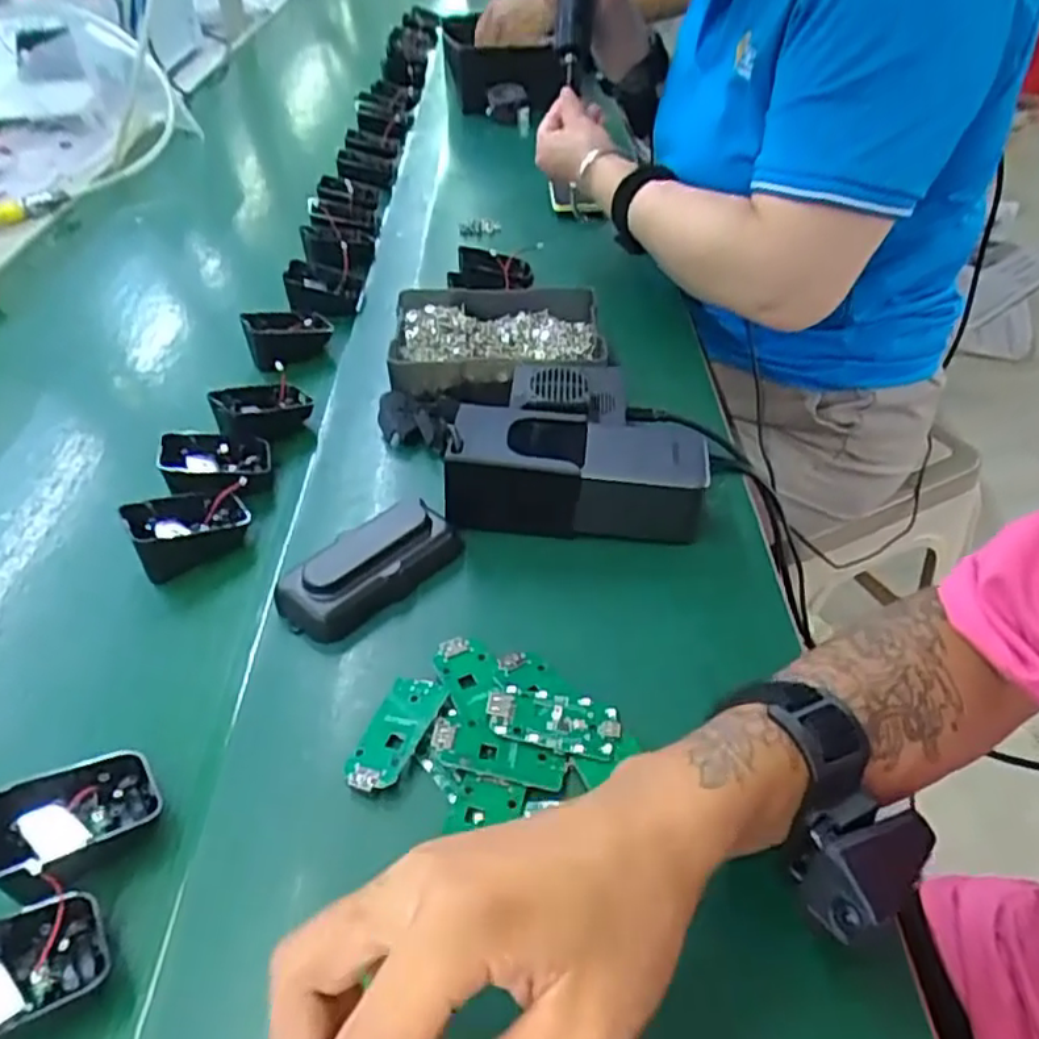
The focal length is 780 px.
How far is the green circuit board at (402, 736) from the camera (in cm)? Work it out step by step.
Endpoints: (428, 679), (362, 793)
True span ≈ 6.4 cm
Span in pixels = √((428 - 362)² + (793 - 679)²) = 132 px
Depth = focal length · true span / span in pixels = 780 · 6.4 / 132 = 37.8 cm
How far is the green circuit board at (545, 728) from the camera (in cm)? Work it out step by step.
Endpoints: (485, 711), (622, 734)
True span ≈ 6.7 cm
Span in pixels = √((622 - 485)² + (734 - 711)²) = 139 px
Depth = focal length · true span / span in pixels = 780 · 6.7 / 139 = 37.6 cm
